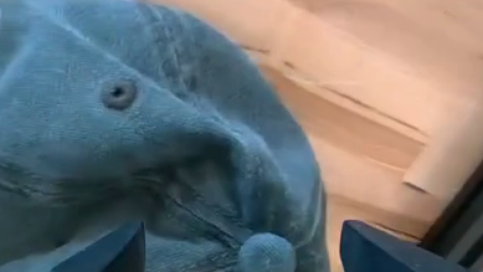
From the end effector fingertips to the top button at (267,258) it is 25 millimetres.
